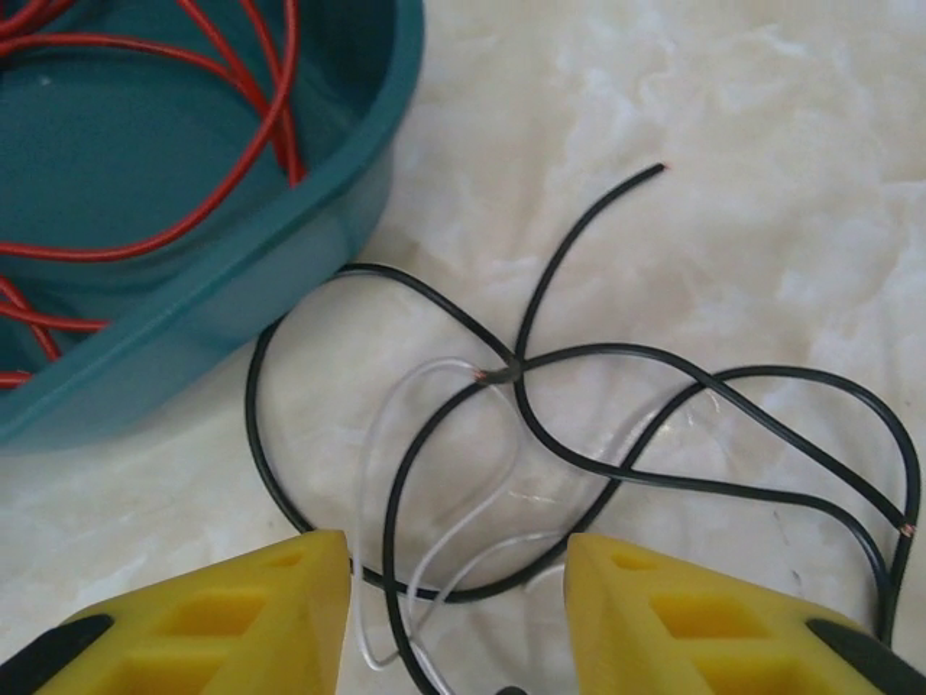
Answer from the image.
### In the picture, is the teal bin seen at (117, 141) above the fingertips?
Yes

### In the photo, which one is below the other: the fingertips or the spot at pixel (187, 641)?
The spot at pixel (187, 641)

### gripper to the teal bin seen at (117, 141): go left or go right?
Left

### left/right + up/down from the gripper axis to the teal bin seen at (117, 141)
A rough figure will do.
Left 10 centimeters, up 5 centimeters

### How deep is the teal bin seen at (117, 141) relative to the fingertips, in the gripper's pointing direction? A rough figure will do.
About 11 centimeters

